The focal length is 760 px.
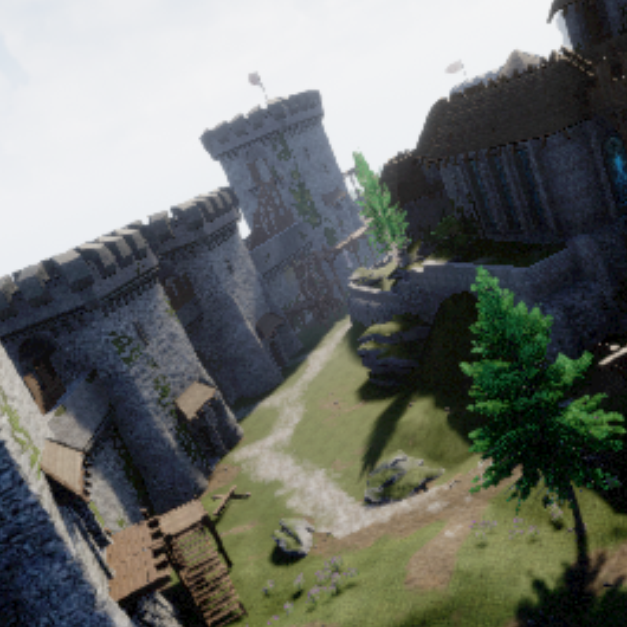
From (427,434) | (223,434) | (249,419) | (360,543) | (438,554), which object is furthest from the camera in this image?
(249,419)

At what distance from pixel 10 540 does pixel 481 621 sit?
16041 mm

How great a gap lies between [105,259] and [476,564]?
31.3 m

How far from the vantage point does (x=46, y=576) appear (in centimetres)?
2411

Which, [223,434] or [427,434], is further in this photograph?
[223,434]

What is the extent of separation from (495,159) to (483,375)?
25.5m

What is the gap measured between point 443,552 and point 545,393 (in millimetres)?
9663

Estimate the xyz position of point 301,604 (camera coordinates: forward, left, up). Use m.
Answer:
(31.70, 0.45, -12.70)

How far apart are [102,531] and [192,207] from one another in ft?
127

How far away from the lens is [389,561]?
32247 mm

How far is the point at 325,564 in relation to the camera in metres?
34.4

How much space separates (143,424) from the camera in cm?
4926

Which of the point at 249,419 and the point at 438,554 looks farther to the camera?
the point at 249,419

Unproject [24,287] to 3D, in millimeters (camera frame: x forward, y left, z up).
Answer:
(47546, 16941, 1186)

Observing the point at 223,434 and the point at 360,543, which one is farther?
the point at 223,434

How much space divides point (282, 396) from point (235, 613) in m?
31.7

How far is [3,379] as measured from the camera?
2898 cm

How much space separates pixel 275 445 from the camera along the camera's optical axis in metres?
54.0

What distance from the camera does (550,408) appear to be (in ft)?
84.9

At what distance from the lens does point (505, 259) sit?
44.7 m

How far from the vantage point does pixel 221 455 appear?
186 ft

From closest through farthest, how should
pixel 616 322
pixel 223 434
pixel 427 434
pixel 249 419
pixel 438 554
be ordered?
pixel 438 554 < pixel 616 322 < pixel 427 434 < pixel 223 434 < pixel 249 419

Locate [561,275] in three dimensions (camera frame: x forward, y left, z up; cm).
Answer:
(4085, -1372, 191)
